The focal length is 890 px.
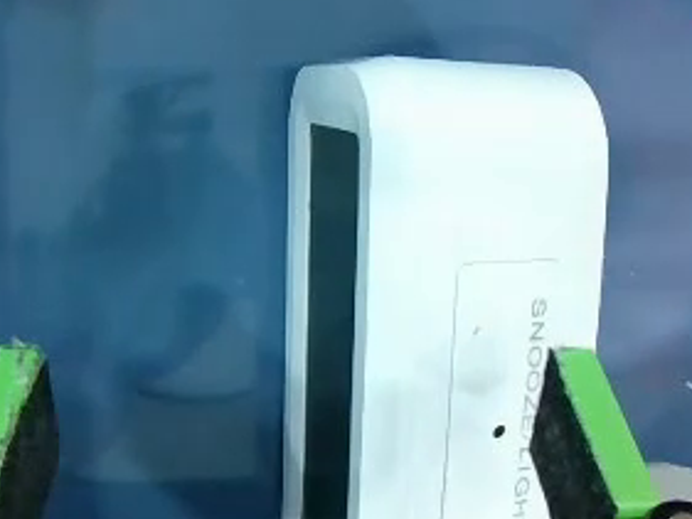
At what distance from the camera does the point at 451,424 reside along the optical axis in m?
0.165

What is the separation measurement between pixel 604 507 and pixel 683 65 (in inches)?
6.87

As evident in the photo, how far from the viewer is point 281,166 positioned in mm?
228

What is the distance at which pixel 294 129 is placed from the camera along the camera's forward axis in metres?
0.217

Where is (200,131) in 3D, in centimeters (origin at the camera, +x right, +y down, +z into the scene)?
(-3.7, -3.2, 22.2)

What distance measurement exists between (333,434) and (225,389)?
0.063 meters

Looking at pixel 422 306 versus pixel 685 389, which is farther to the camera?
pixel 685 389

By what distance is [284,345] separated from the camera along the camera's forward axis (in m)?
0.236

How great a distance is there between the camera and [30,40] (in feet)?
0.678

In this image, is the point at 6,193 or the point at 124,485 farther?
the point at 124,485

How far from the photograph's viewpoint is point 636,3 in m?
0.240

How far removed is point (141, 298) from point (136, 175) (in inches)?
1.26

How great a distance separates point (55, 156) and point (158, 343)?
0.182ft

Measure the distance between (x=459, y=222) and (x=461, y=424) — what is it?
3.8 cm

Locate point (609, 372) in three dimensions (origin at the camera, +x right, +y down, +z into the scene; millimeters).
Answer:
(79, 35, 261)

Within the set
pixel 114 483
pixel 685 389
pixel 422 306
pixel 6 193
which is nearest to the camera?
pixel 422 306

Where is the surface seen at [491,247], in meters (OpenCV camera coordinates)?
(0.026, -0.002, 0.160)

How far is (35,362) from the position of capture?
0.425 ft

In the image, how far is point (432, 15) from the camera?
229mm

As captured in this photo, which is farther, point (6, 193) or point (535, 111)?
point (6, 193)

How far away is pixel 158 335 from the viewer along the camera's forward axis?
0.229 meters

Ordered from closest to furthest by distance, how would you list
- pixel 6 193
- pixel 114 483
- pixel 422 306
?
pixel 422 306, pixel 6 193, pixel 114 483

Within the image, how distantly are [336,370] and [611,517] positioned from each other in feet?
0.252
